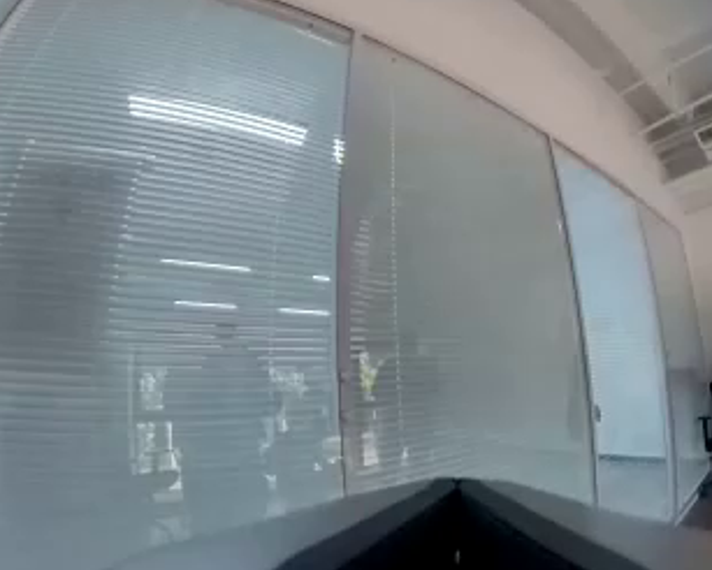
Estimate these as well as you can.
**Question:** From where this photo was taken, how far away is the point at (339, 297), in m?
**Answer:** approx. 0.746 meters

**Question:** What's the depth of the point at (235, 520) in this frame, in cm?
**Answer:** approx. 55.7 centimeters

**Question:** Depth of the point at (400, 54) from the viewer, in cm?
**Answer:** approx. 100.9 centimeters

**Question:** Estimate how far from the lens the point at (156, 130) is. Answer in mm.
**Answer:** approx. 689 millimeters

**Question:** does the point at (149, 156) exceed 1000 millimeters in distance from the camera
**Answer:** no

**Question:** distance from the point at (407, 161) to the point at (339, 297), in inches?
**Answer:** approx. 16.6 inches

